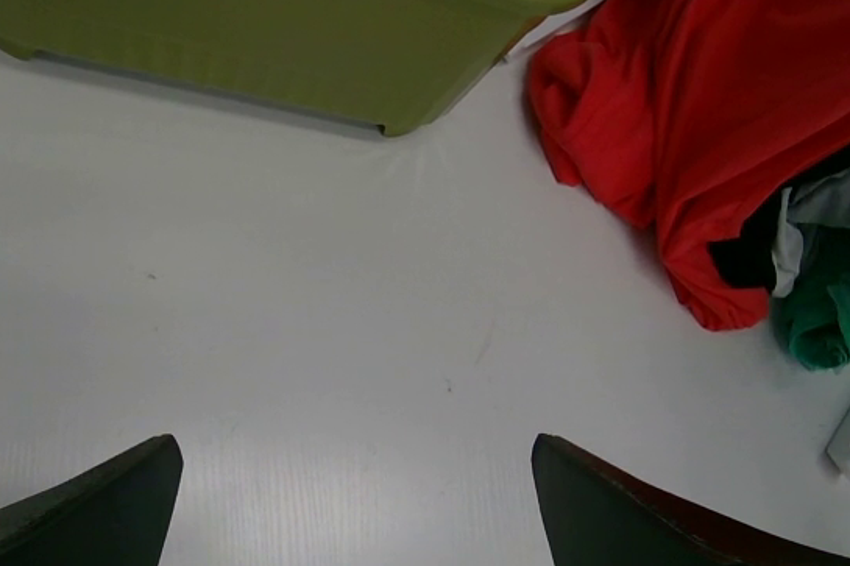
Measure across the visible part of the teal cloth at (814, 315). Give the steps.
True span ~ 13.2 cm
Edges: (814, 226), (814, 368)
Span in the image = 368 - 226 = 142 px
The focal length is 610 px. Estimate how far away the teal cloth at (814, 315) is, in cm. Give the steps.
Distance = focal length * true span / span in the image = 610 * 13.2 / 142 = 56.7 cm
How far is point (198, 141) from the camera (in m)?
0.40
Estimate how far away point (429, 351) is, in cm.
43.7
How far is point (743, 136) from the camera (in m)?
0.46
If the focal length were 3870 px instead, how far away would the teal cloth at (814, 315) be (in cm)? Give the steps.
Distance = focal length * true span / span in the image = 3870 * 13.2 / 142 = 359.7 cm
